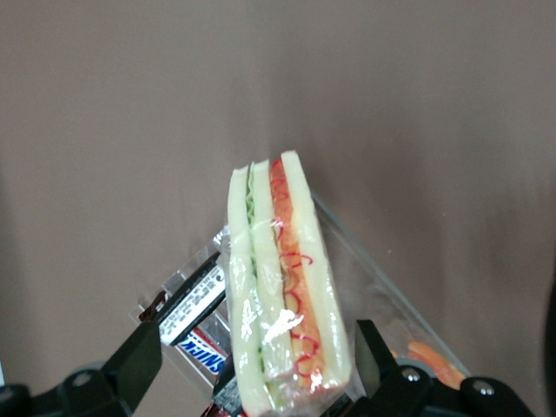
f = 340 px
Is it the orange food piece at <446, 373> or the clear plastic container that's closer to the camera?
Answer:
orange food piece
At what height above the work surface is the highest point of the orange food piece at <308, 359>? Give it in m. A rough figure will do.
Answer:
0.25
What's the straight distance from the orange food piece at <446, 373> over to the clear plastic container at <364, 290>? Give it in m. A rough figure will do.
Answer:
0.17
